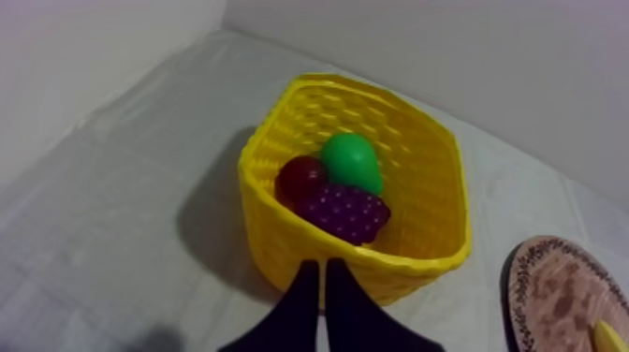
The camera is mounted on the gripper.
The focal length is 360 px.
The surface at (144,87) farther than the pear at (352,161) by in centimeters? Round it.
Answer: roughly 10 centimeters
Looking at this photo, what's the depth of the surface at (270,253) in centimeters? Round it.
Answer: roughly 25 centimeters
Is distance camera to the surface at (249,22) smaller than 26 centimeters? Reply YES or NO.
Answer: NO
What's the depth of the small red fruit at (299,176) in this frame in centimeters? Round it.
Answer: roughly 34 centimeters
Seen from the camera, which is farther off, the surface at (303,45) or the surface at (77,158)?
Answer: the surface at (303,45)
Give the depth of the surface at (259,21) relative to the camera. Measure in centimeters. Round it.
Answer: roughly 62 centimeters
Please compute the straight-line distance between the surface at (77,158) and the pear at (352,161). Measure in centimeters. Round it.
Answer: roughly 30 centimeters
